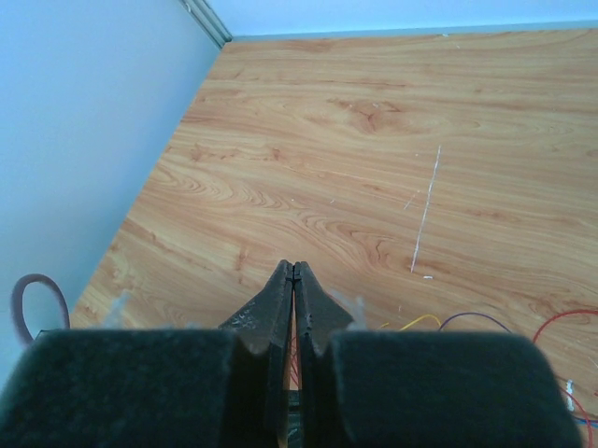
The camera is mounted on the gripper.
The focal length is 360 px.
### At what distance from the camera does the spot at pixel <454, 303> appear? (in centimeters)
Close to 38.1cm.

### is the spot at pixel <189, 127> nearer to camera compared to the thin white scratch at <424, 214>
Nope

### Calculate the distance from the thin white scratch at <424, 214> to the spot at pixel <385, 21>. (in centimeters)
About 34.8cm, straight-line.

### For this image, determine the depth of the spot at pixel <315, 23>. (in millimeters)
660mm from the camera.

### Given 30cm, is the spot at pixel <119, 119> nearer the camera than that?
Nope

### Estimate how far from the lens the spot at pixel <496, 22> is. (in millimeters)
Somewhere near 494mm.

